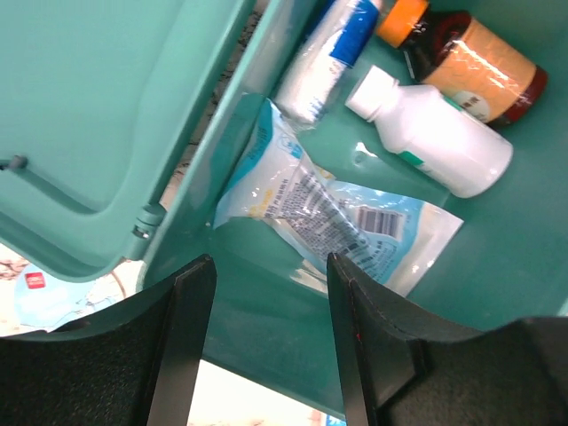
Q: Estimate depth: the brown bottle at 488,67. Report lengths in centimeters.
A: about 19.6 cm
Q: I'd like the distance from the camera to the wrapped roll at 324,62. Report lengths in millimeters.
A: about 203 mm
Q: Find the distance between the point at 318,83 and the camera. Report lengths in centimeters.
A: about 20.6 cm
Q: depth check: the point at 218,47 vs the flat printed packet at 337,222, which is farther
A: the flat printed packet at 337,222
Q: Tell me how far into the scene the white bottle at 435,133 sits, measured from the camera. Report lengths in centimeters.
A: about 20.1 cm
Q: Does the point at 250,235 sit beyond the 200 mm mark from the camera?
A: yes
